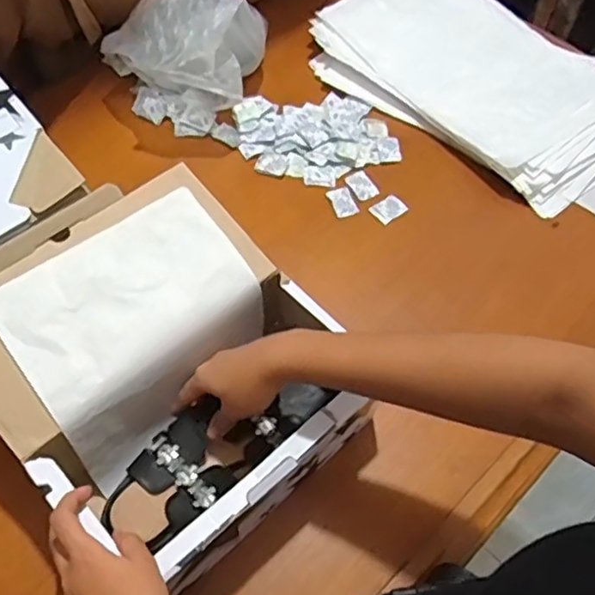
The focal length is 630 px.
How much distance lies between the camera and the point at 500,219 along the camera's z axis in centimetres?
79.8

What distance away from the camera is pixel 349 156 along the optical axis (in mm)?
814

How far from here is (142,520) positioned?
0.537m

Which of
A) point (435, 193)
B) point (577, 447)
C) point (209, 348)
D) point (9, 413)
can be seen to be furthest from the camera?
point (435, 193)

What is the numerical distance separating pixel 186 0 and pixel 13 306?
0.441m

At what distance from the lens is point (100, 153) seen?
81.9 cm

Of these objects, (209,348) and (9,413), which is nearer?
(9,413)

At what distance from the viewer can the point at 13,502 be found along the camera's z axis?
1.866 feet

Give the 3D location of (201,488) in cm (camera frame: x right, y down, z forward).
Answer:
(-8.4, 16.6, 54.2)

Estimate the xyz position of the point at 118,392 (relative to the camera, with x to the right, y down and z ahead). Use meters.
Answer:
(-0.152, 0.081, 0.528)

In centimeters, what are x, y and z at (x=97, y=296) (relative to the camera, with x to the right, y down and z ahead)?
(-17.6, -0.1, 55.0)

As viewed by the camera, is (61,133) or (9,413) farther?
(61,133)

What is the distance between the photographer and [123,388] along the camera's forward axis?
1.738 ft

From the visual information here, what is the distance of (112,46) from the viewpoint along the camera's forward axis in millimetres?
789

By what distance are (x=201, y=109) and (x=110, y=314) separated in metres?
0.394

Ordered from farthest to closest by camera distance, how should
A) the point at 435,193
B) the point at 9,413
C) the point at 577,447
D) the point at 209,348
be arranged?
1. the point at 435,193
2. the point at 209,348
3. the point at 9,413
4. the point at 577,447

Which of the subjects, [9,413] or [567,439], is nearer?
[567,439]

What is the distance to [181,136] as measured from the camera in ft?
2.747

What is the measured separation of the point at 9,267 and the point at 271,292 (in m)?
0.236

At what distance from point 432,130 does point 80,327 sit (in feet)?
1.737

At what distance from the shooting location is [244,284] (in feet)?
1.922

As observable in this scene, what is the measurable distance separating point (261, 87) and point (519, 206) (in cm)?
41.5

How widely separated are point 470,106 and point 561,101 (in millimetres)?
120
